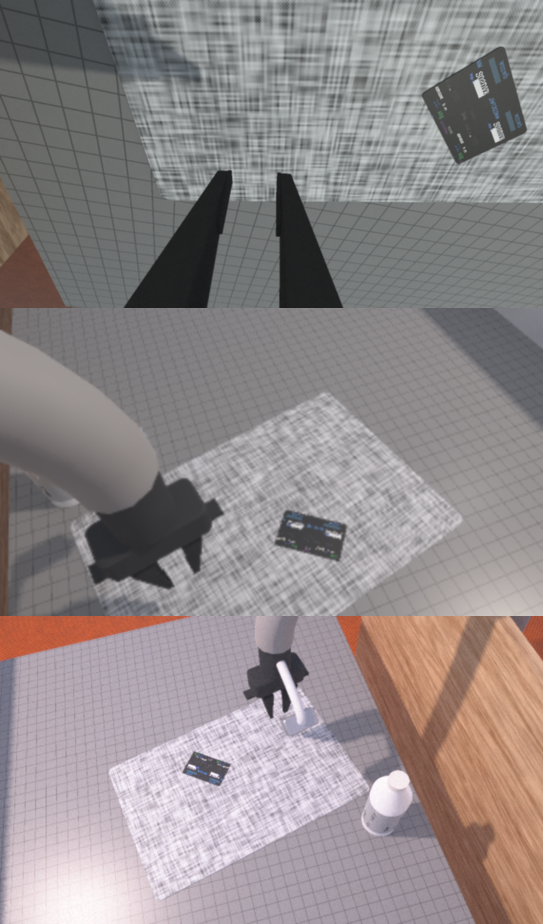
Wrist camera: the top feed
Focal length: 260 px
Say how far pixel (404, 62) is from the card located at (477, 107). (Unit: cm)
~7.1 centimeters

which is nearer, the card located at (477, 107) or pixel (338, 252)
The card located at (477, 107)

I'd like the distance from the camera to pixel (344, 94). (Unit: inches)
~7.5 inches

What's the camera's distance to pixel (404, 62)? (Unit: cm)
~17.8 centimeters

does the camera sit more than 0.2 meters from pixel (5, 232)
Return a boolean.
True

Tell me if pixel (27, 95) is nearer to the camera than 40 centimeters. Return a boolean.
True

